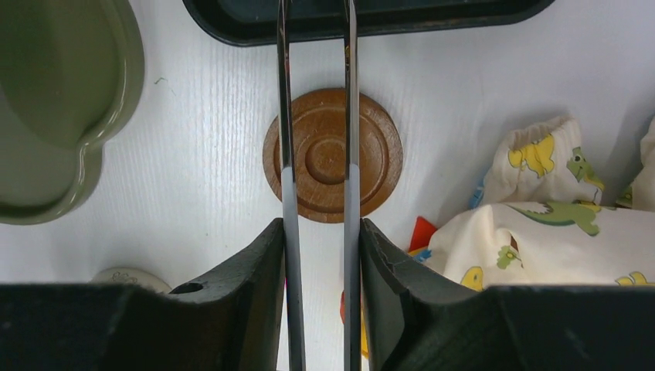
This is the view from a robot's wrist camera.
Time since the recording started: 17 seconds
Operator: Which is closest to the camera between the spot at 574,239 and the brown saucer at 332,154?
Robot: the spot at 574,239
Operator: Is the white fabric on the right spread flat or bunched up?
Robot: The fabric is bunched up.
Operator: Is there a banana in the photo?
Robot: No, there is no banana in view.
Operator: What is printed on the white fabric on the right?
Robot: It has green and yellow dinosaur-like animals printed on it.
Operator: Please estimate how far the brown saucer at 332,154 lies from the spot at 451,263.
Robot: roughly 117 mm
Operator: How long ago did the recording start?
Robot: 17 seconds
